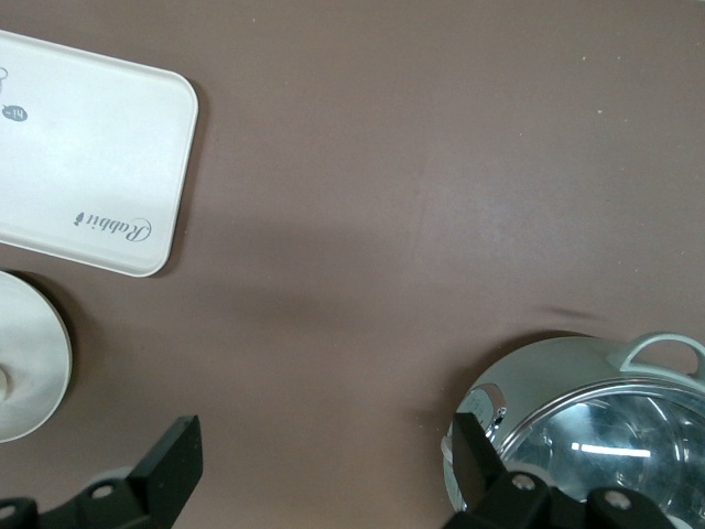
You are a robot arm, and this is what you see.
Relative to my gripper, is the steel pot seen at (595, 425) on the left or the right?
Relative to the gripper, the steel pot seen at (595, 425) is on the right.
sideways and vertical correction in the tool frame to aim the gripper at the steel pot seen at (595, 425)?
The alignment correction needed for the steel pot seen at (595, 425) in the tool frame is 0.244 metres to the right and 0.122 metres down.
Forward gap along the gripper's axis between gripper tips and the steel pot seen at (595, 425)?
Ignoring sideways offset, the steel pot seen at (595, 425) is ahead of the fingertips along the tool axis by 0.229 metres.
